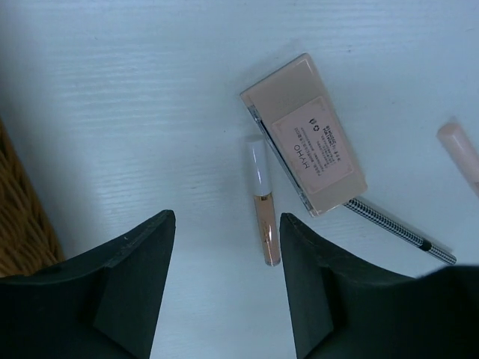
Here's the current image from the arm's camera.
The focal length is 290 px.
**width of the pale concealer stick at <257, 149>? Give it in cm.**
About 1.3cm, judging by the image.

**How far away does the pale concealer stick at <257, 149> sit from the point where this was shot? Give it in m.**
It's roughly 0.194m from the lens.

